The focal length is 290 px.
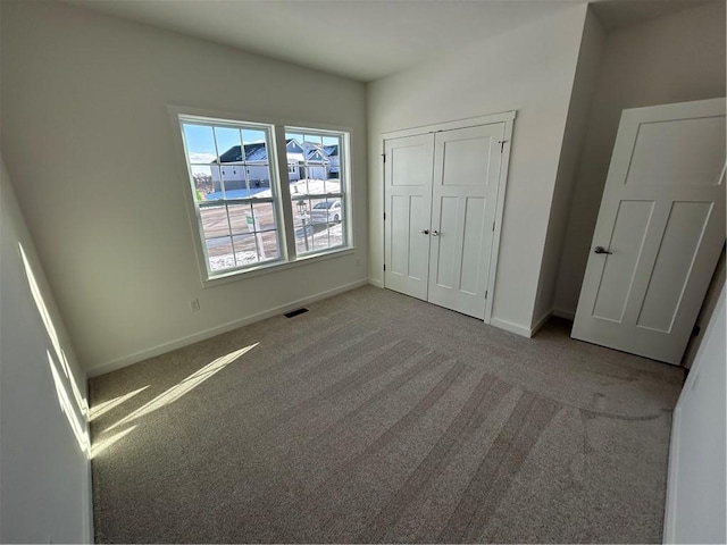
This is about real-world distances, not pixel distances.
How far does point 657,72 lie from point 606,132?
0.47 metres

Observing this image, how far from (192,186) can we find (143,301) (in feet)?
3.56

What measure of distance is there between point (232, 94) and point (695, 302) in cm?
413

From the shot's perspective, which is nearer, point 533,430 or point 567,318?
point 533,430

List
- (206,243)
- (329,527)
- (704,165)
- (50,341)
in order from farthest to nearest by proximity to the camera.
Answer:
1. (206,243)
2. (704,165)
3. (50,341)
4. (329,527)

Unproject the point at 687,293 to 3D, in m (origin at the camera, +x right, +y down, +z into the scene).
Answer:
(2.45, 0.16, 2.16)

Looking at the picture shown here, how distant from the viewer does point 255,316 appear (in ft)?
10.4

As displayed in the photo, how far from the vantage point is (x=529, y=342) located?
2.67m

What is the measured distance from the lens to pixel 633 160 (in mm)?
2176

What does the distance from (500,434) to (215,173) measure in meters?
3.09

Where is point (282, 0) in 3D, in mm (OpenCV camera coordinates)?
(-538, -1803, 1894)

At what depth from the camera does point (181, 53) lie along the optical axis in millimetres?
2287

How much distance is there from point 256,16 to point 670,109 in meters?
3.00

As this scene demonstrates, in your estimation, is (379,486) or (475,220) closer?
(379,486)

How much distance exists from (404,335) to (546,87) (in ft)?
7.86

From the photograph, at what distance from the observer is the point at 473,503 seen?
4.46 feet

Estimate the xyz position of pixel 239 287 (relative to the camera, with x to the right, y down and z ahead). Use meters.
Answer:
(-1.30, 0.16, 3.00)

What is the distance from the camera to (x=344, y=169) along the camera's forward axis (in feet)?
12.0

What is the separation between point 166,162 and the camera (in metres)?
2.36

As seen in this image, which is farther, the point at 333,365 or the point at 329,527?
the point at 333,365

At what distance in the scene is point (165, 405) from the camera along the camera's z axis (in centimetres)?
201

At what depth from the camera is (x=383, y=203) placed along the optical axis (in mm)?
3752

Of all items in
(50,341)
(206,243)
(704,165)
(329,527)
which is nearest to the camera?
(329,527)
